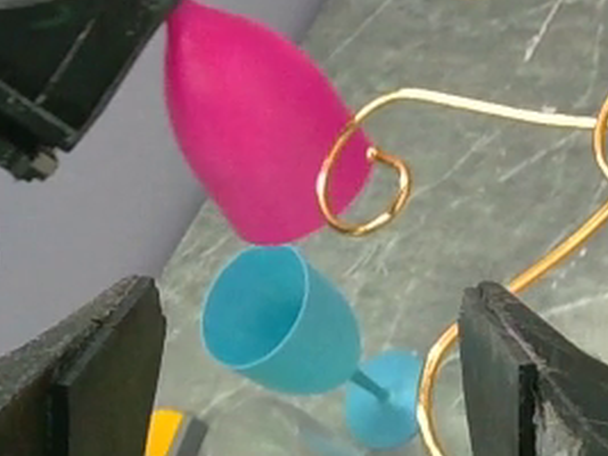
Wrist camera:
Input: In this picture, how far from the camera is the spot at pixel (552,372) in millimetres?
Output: About 100 mm.
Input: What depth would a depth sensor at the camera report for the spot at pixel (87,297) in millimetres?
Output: About 854 mm.
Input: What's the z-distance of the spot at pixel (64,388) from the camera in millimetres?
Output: About 101 mm.
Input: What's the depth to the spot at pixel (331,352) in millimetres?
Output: About 547 mm.
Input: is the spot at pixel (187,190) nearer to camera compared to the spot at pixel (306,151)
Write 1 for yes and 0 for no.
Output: 0
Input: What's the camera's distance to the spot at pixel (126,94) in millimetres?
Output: About 837 mm.
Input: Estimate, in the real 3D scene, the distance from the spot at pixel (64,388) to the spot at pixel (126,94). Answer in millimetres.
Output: About 763 mm.
